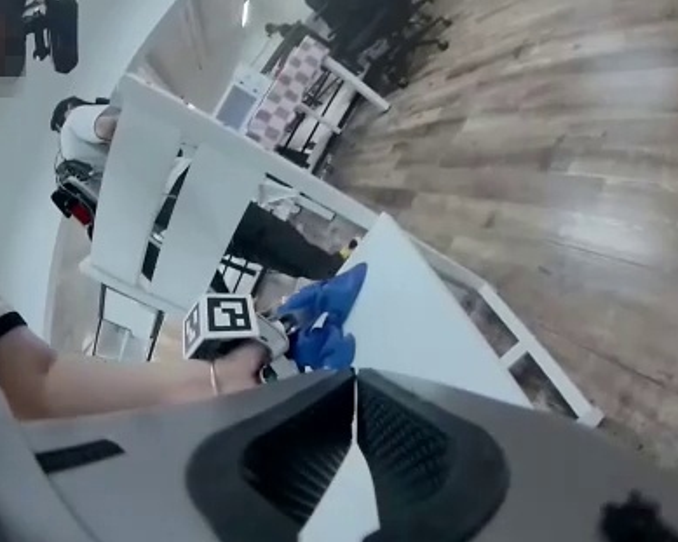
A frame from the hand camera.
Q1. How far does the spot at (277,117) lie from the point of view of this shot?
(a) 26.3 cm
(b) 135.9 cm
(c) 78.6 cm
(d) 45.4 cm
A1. b

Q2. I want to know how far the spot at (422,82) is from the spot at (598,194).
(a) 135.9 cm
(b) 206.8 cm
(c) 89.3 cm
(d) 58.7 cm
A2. a

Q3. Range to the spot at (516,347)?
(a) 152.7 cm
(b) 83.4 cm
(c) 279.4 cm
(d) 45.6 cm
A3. d

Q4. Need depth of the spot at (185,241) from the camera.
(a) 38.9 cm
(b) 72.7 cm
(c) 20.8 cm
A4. a

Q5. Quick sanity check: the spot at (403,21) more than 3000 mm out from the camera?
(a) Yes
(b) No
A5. b

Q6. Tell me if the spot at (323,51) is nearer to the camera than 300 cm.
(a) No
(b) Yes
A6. b

